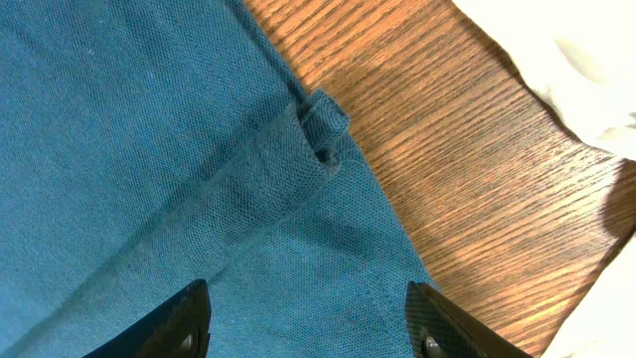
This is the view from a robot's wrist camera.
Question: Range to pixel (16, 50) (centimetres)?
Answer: 12.6cm.

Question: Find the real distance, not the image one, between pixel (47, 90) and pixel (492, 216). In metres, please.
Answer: The distance is about 0.180m.

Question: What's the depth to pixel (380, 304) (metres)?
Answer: The camera is 0.130m from pixel (380, 304).

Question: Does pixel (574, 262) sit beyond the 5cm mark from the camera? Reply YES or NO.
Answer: YES

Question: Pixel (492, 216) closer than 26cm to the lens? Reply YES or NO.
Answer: YES

